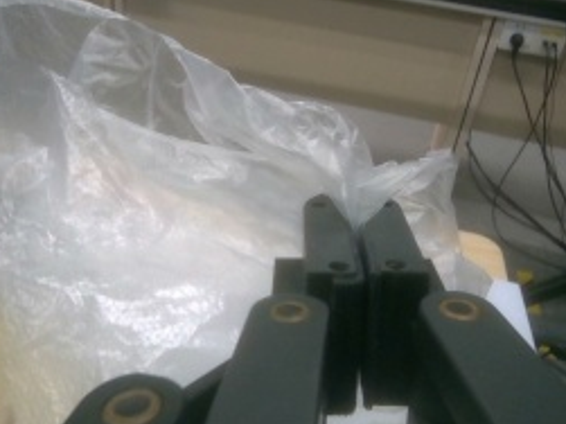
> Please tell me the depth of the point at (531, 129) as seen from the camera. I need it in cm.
Roughly 145.3 centimeters.
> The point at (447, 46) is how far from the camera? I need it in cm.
Roughly 144.0 centimeters.
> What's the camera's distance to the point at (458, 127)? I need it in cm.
Roughly 157.1 centimeters.
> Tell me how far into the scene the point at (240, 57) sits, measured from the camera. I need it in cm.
Roughly 162.9 centimeters.
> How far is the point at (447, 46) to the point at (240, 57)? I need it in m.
Roughly 0.665 meters.
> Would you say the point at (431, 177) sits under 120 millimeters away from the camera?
No.
